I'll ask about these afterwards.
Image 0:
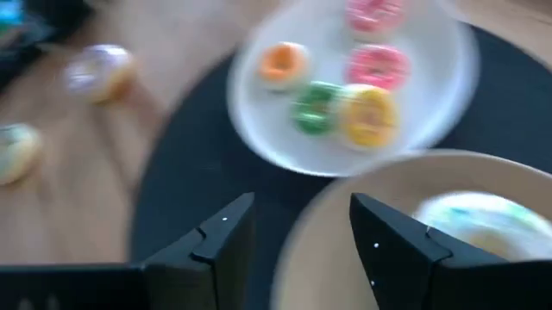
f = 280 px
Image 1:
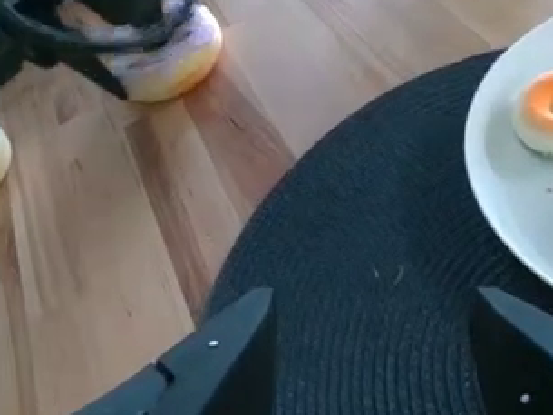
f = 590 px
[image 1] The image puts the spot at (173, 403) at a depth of 65 millimeters.
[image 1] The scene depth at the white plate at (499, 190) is 276 millimeters.
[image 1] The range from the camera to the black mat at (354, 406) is 249 millimeters.
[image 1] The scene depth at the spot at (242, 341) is 81 millimeters.
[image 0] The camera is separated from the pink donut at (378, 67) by 226 millimeters.
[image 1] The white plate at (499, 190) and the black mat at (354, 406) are 122 millimeters apart.
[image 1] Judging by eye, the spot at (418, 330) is 258 millimeters from the camera.
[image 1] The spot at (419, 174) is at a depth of 305 millimeters.
